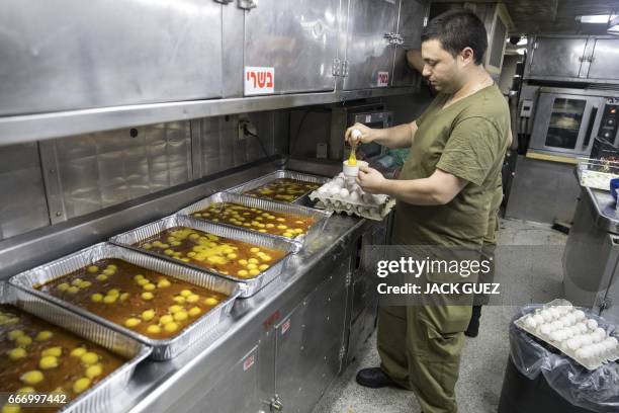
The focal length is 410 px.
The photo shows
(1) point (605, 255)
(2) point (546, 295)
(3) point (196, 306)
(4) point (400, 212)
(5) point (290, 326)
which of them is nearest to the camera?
(3) point (196, 306)

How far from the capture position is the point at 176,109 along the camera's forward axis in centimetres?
121

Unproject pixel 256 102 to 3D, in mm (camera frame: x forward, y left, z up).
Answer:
(1543, 200, 391)

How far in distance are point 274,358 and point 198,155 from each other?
113cm

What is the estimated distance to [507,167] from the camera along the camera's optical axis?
516 centimetres

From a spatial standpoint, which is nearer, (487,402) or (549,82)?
(487,402)

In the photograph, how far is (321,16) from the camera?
186 cm

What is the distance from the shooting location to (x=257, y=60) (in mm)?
1521

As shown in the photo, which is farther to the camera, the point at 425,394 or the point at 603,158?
the point at 603,158

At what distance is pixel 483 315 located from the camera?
304 cm

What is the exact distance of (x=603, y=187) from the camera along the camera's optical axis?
278cm

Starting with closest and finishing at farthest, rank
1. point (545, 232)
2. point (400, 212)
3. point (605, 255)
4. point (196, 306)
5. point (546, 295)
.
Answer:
point (196, 306)
point (400, 212)
point (605, 255)
point (546, 295)
point (545, 232)

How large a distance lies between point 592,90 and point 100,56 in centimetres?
518

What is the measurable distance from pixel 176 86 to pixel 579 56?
16.6 feet

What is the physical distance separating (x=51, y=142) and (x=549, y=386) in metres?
2.11

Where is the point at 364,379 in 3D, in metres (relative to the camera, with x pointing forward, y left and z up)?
(2.30, -0.31, -0.97)

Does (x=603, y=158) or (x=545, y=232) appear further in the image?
(x=545, y=232)

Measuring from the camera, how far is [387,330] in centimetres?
223

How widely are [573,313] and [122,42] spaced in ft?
7.15

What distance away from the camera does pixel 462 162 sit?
60.6 inches

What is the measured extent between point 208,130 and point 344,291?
1.09 m

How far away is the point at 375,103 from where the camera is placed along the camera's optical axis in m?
3.04

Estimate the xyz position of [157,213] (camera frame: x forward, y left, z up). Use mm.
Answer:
(1855, 691, -30)
